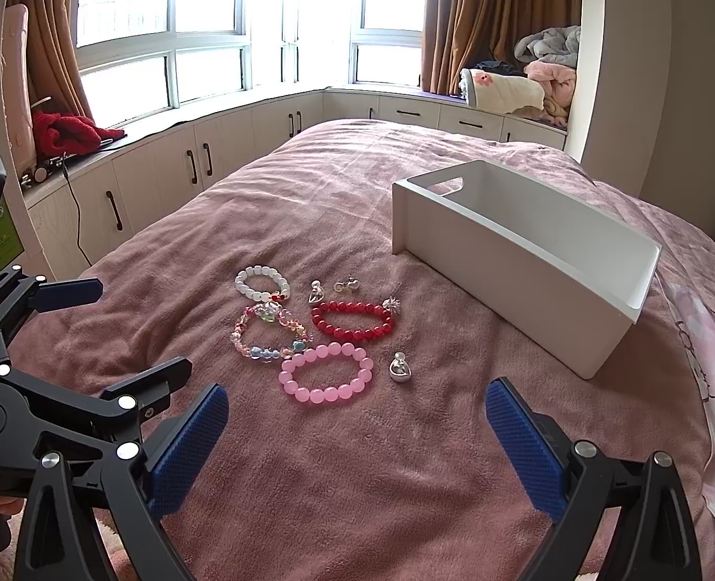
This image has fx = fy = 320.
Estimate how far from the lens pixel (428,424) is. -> 0.235 meters
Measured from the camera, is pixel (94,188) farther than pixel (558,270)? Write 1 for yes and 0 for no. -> 1
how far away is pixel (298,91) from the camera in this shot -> 1.438 meters
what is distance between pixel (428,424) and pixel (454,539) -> 0.098 meters
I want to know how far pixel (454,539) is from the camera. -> 0.162 meters
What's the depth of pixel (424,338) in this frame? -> 0.299 meters
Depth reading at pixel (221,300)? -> 0.326 meters
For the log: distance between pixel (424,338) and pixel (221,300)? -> 0.217 meters
